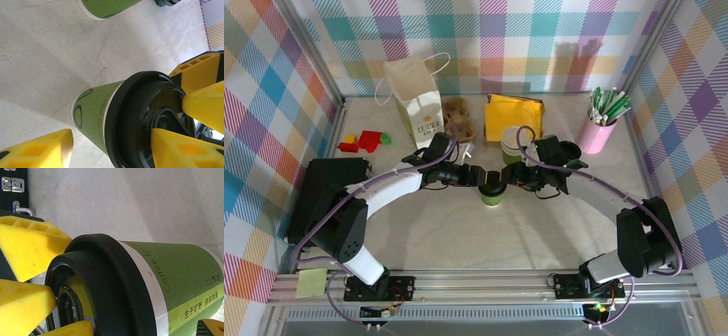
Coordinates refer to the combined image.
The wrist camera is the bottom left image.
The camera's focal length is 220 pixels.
(1) Where does the cup at x=185, y=276 sit laterally compared with the fingertips (millimetres)? A rough figure will do.
Solution: 22 mm to the right
(2) how far forward along the gripper's axis is the cup at x=185, y=276 relative to the finger tips
(in millimetres) A rough figure will do.
Solution: 37 mm
